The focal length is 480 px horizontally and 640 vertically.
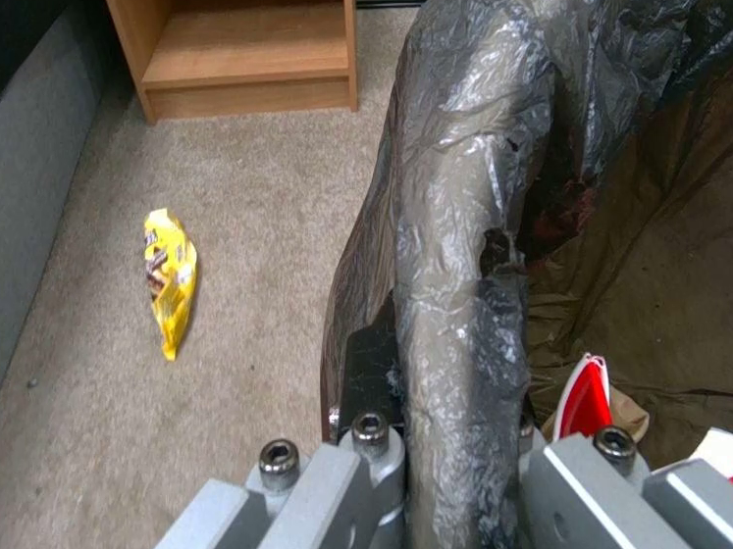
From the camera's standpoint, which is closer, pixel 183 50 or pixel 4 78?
pixel 4 78

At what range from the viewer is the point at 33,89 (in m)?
0.726

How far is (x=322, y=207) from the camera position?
2.527 feet

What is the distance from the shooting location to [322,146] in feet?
2.803

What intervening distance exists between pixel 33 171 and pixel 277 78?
39.3 centimetres

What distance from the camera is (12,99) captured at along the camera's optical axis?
2.200 feet

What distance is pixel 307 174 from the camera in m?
0.813

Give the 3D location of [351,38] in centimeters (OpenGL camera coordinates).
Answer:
(-2.5, 30.9, -84.4)

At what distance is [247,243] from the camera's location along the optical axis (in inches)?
28.91

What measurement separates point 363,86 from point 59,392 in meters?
0.638

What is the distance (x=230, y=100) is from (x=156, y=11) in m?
0.202

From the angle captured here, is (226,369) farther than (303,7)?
No

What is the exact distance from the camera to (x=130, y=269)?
71.8 centimetres

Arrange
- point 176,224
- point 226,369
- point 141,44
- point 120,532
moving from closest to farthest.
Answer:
point 120,532 < point 226,369 < point 176,224 < point 141,44

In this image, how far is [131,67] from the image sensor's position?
84.4 centimetres

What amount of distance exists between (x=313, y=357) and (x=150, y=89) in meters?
0.529

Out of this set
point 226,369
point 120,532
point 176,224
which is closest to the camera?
point 120,532

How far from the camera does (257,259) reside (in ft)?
2.357

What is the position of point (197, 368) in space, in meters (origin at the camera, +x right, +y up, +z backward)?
(-0.216, -0.090, -0.622)

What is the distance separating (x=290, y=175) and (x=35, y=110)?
1.249ft

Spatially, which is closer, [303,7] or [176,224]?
[176,224]

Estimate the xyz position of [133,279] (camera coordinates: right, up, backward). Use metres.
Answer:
(-0.337, -0.006, -0.708)

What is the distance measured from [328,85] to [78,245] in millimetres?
458
